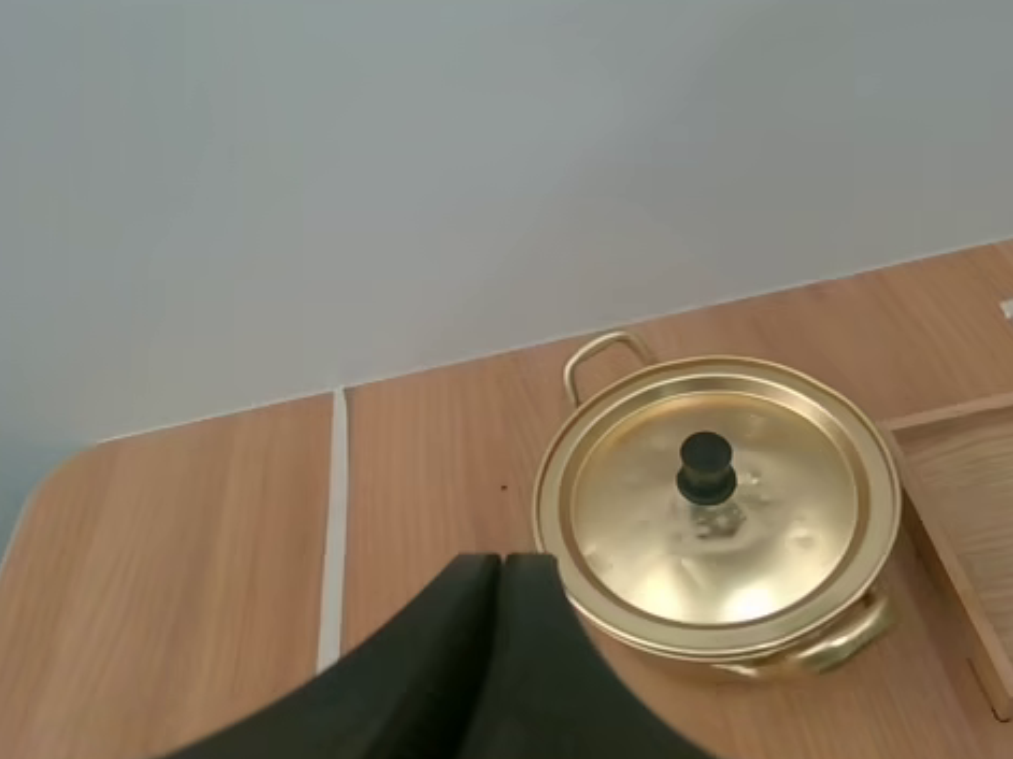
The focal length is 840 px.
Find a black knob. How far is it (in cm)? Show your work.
Pixel: (704, 480)
Endpoints: (706, 433), (706, 504)
Apparent span = 504 − 433 = 71 px
Real span ≈ 3.3 cm
Depth = focal length × real span ÷ apparent span = 840 × 3.3 ÷ 71 = 39.0 cm
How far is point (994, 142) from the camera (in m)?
0.523
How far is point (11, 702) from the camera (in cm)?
45.3
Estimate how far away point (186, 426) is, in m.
0.579
